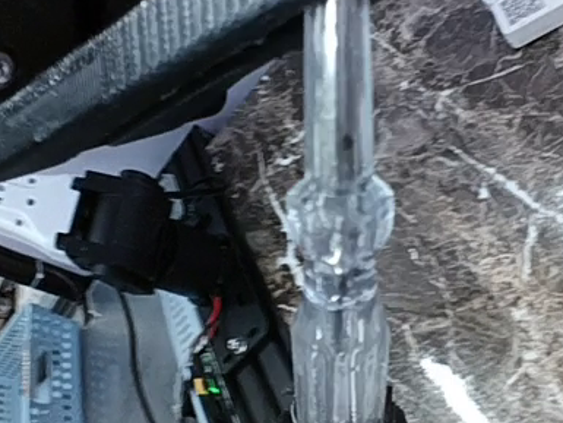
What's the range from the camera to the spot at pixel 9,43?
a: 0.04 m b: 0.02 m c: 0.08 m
c

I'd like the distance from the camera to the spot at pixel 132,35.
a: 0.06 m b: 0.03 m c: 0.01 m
a

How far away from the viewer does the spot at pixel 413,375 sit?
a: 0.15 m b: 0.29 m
b

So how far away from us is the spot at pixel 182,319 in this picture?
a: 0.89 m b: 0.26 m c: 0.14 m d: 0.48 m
d

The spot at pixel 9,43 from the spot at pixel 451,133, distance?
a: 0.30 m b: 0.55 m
a

